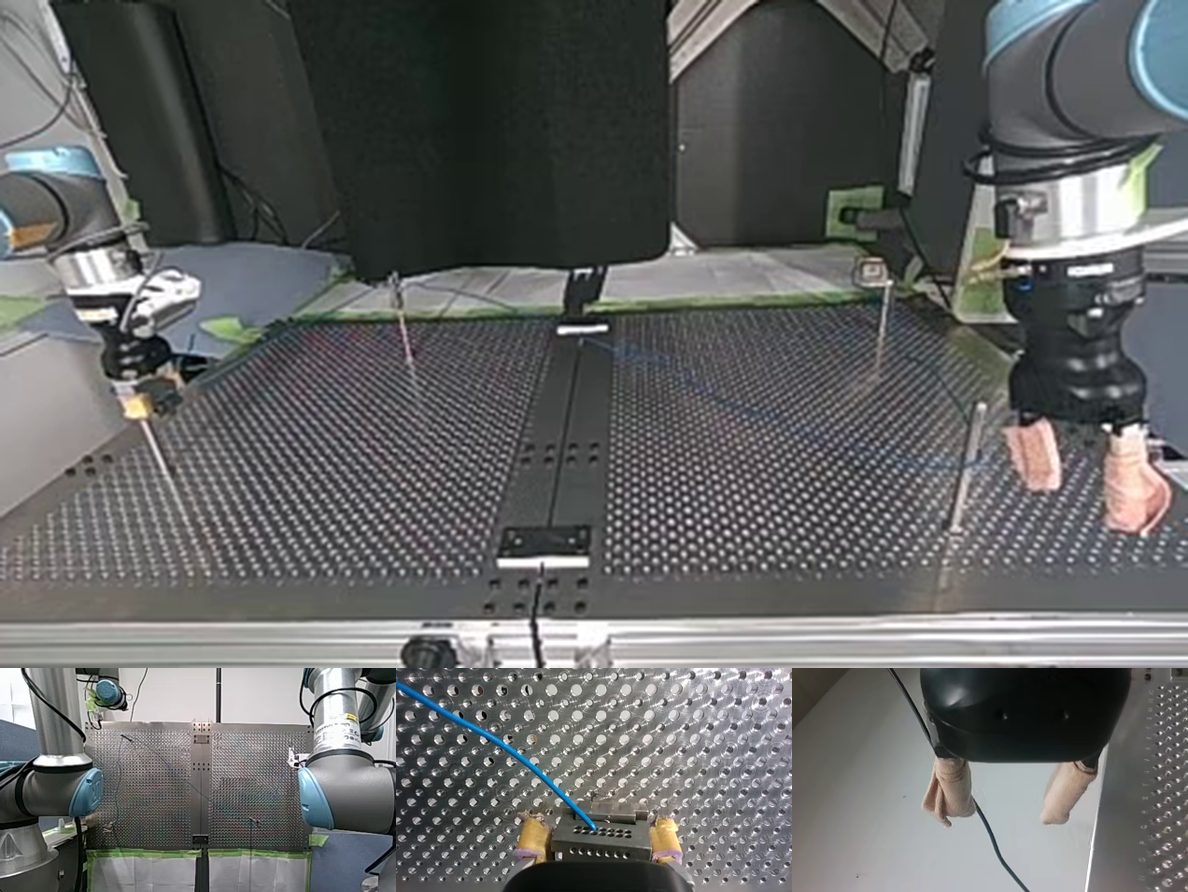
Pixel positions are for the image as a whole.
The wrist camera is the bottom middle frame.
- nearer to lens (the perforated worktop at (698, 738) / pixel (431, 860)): the perforated worktop at (698, 738)
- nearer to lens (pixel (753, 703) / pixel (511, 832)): pixel (753, 703)
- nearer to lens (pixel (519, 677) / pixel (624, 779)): pixel (519, 677)
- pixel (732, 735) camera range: 24.6 centimetres
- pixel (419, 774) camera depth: 25.7 centimetres
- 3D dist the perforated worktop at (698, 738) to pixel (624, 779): 7.4 centimetres
